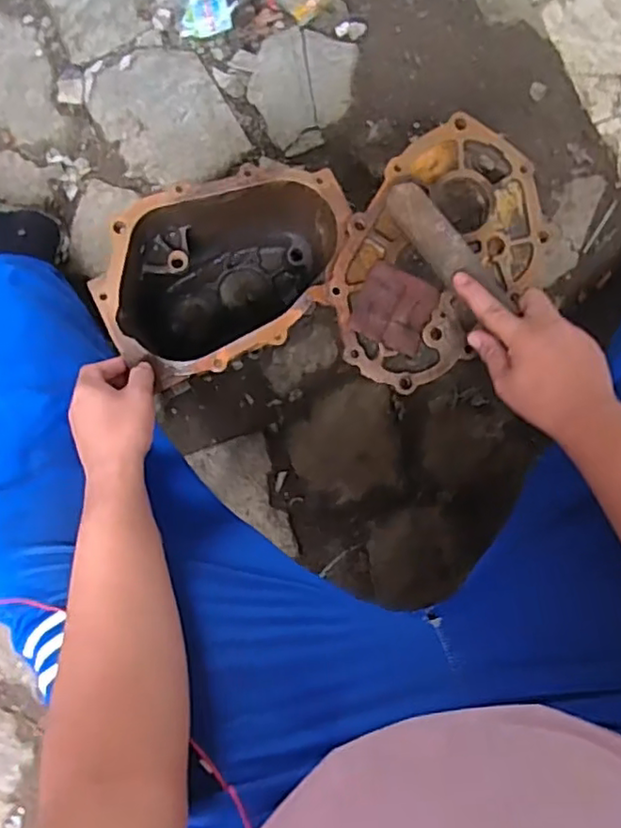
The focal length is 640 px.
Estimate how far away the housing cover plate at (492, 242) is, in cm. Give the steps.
Opposite edges: (525, 155), (344, 360)
Actual span ≈ 28.7 cm
Span in pixels = √((525 - 344)² + (360 - 155)²) = 273 px
Distance = focal length · actual span / span in pixels = 640 · 28.7 / 273 = 67.3 cm
